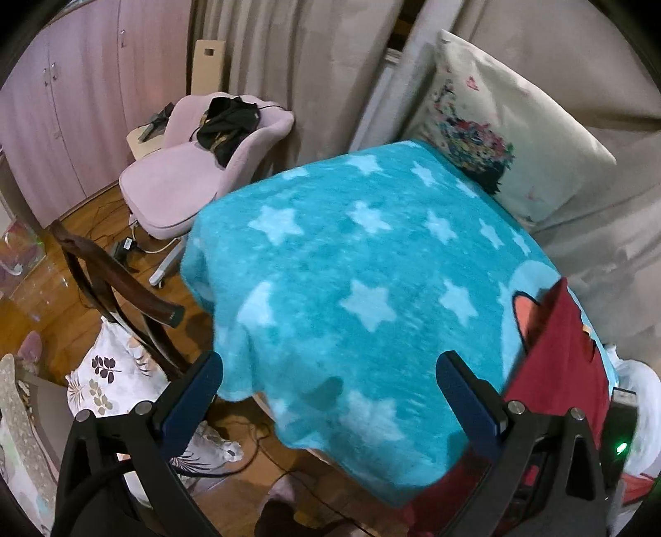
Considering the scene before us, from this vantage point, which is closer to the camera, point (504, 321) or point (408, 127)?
point (504, 321)

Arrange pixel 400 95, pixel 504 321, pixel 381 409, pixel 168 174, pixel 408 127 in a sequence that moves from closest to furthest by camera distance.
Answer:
pixel 381 409 → pixel 504 321 → pixel 400 95 → pixel 408 127 → pixel 168 174

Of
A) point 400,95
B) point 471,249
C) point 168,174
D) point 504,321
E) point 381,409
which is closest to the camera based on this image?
point 381,409

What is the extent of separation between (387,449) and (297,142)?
904 mm

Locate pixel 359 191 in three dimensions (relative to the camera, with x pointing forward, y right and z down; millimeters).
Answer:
(307, 37, -109)

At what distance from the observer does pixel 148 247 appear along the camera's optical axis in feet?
3.177

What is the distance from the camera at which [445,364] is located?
0.096 meters

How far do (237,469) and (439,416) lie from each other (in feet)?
2.692

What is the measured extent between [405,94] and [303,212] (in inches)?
14.91

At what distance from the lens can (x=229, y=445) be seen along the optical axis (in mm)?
442

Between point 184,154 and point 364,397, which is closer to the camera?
point 364,397

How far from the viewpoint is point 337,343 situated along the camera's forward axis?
204mm

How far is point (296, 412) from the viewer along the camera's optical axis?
0.736 ft

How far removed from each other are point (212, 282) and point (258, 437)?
2.484 ft

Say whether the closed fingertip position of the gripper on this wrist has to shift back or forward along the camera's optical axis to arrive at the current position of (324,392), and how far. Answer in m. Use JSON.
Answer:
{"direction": "forward", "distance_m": 0.065}

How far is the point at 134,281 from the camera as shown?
23.6cm

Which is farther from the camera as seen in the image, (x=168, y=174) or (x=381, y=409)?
(x=168, y=174)

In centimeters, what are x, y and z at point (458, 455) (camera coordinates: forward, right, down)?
(17.1, 12.0, 16.5)

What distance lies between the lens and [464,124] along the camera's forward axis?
34.5cm

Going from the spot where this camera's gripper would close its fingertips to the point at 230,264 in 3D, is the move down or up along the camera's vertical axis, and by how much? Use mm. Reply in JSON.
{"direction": "up", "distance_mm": 47}

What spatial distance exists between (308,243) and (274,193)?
0.081m

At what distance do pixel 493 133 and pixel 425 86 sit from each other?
181 millimetres

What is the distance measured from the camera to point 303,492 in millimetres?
660

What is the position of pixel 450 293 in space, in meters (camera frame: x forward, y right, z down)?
(0.264, 0.136, 0.018)

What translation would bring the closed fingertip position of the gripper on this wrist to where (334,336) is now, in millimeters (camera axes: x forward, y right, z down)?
(76, 5, 14)

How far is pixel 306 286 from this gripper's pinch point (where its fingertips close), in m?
0.097

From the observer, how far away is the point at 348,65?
0.465 metres
